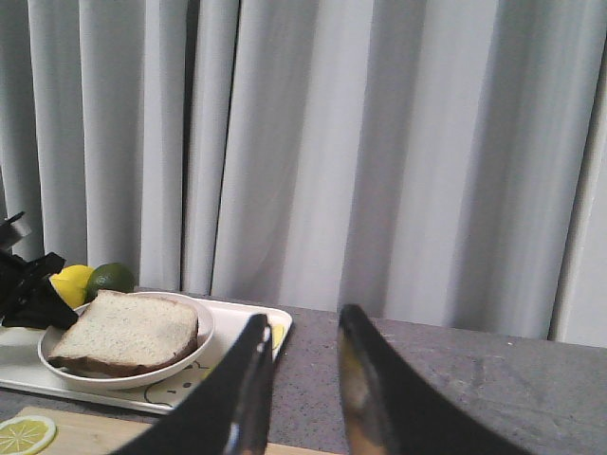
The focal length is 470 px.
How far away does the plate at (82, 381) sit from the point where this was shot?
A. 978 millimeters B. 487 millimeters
B. 487 millimeters
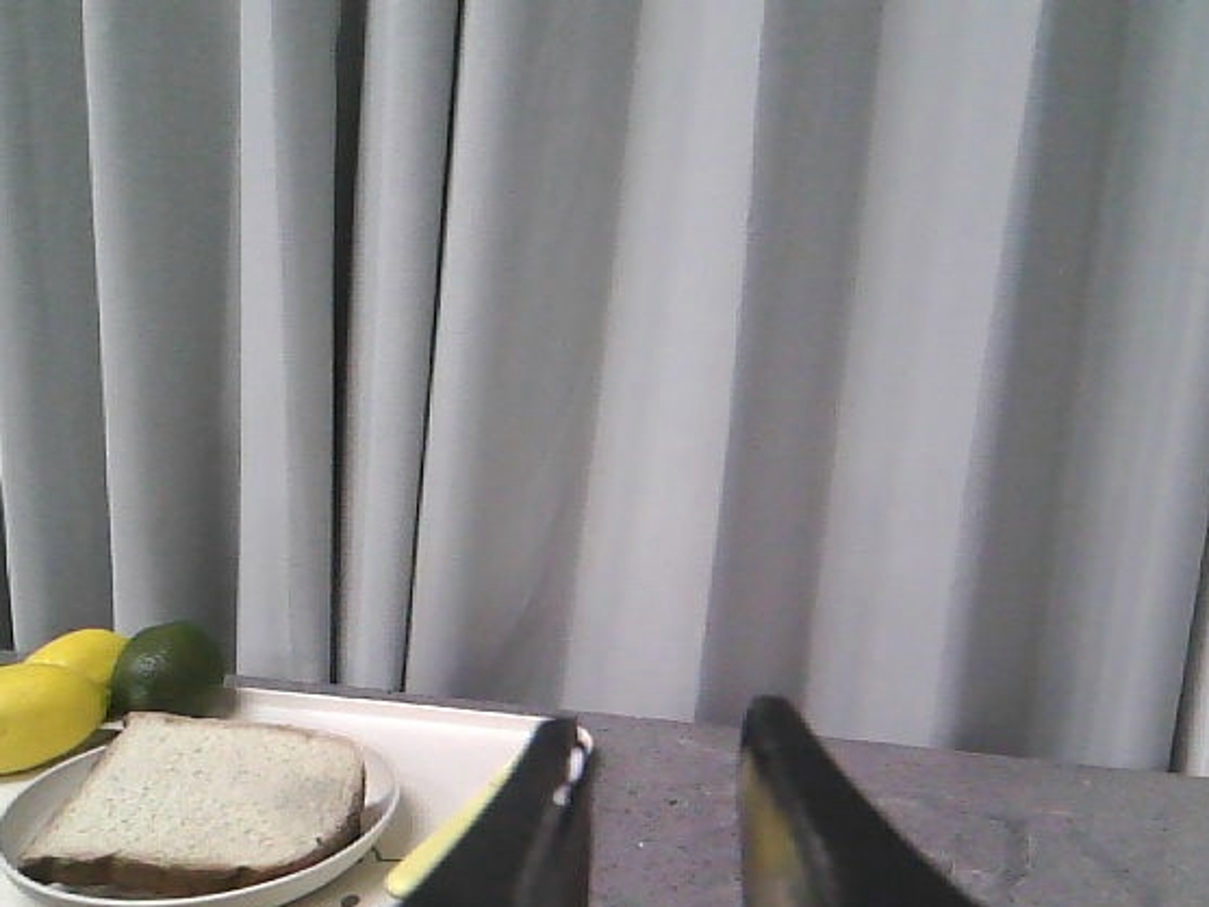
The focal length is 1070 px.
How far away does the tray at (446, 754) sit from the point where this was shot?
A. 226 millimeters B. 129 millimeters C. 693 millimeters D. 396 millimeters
C. 693 millimeters
